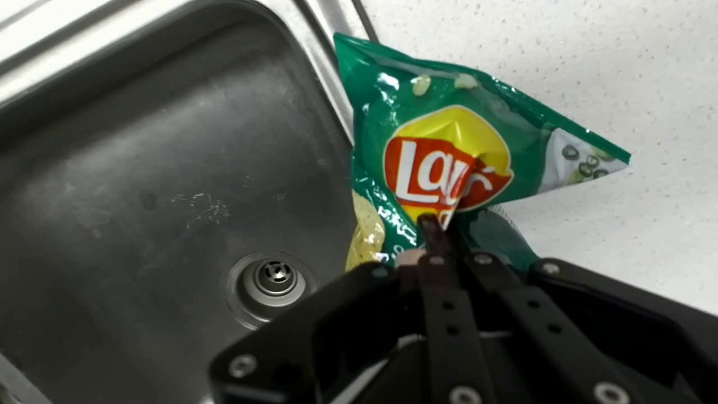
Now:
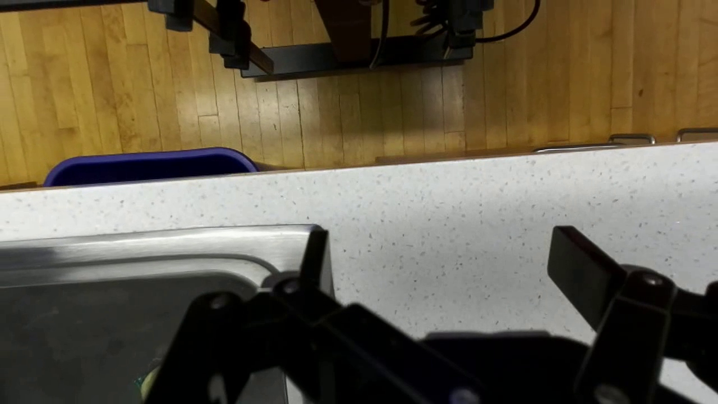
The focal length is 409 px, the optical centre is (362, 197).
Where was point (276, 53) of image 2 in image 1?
out of view
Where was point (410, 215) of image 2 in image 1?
out of view
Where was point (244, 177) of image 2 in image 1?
out of view
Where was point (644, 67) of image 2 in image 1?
out of view
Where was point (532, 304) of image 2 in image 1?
out of view
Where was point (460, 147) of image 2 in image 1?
out of view
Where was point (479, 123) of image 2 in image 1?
out of view
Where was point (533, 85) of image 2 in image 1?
out of view
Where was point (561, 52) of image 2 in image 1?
out of view
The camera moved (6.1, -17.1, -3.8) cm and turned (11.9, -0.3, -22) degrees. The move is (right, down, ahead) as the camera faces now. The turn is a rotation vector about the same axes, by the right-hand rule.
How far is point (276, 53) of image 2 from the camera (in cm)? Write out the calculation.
Same point in image 1: out of view, so can't triangulate
Estimated depth ~ 107.7 cm
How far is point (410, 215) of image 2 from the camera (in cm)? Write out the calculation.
Same point in image 1: out of view, so can't triangulate
Estimated depth ~ 32.7 cm
